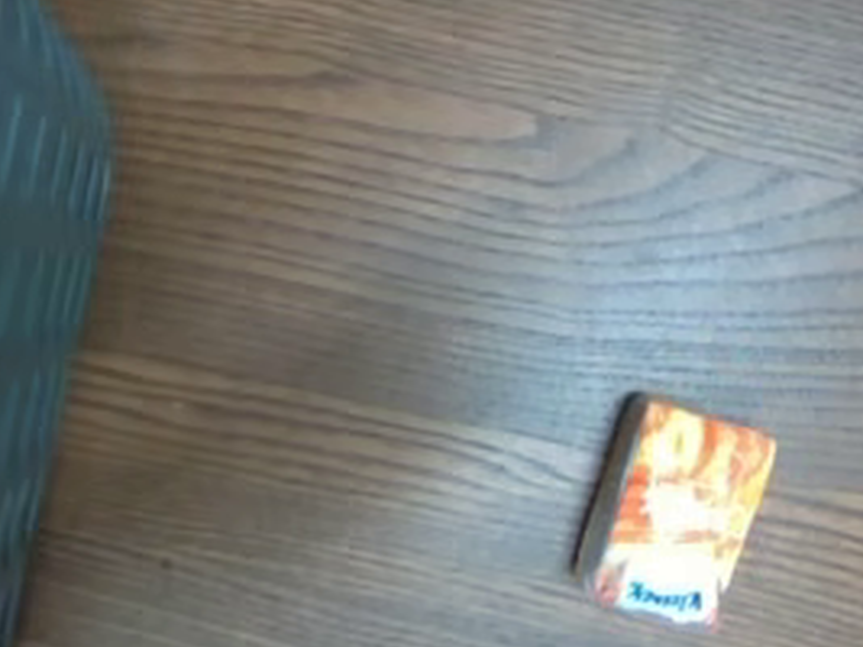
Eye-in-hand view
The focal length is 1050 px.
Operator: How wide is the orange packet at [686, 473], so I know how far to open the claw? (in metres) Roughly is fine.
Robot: Around 0.05 metres, I'd say.
